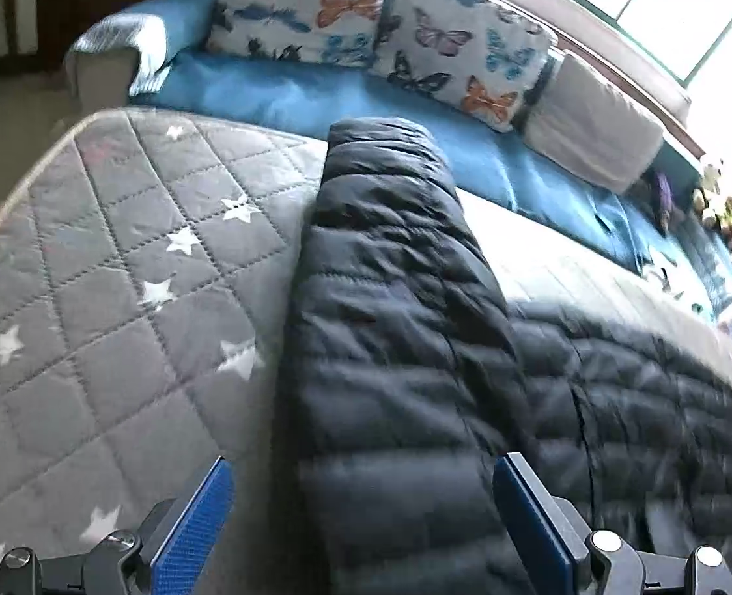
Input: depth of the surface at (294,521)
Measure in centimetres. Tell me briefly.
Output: The camera sees the surface at (294,521) at a depth of 16.7 centimetres.
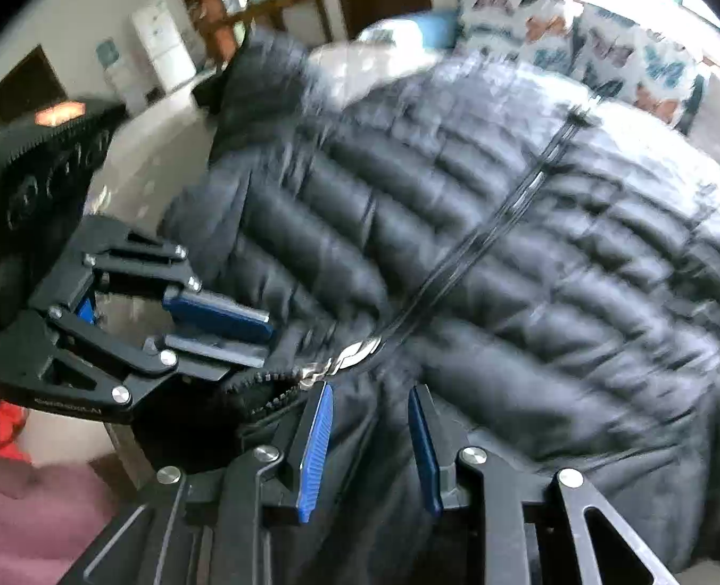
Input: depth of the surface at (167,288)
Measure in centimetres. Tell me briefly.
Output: The camera sees the surface at (167,288) at a depth of 14.1 centimetres.
